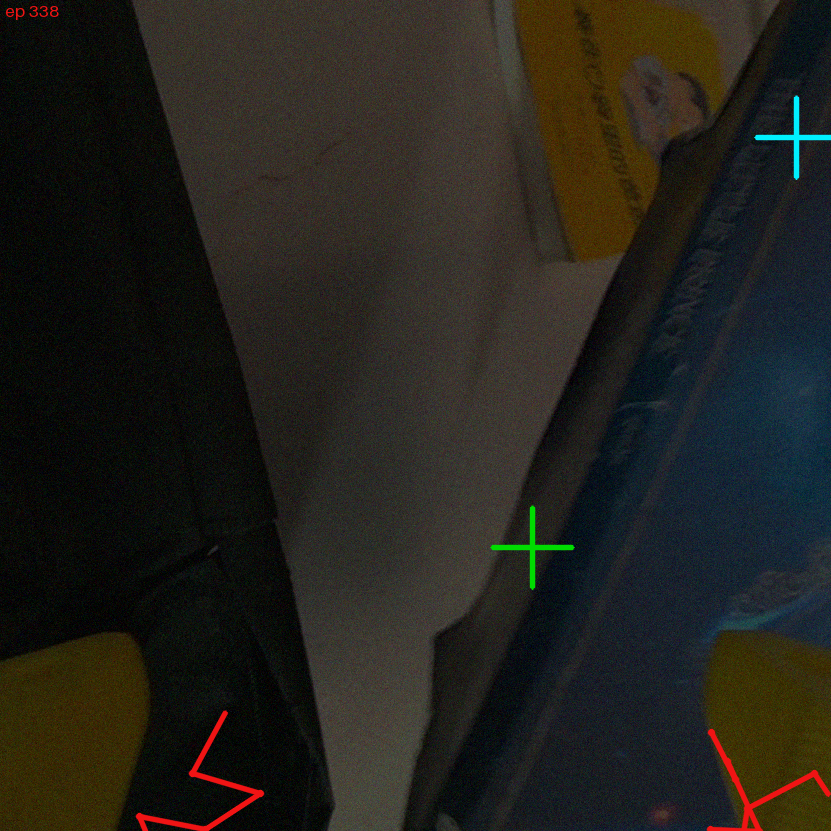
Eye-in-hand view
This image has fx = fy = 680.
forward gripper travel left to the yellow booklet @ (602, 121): 33 cm
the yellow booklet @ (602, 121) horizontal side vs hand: Right
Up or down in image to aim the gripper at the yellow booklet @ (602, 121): Up
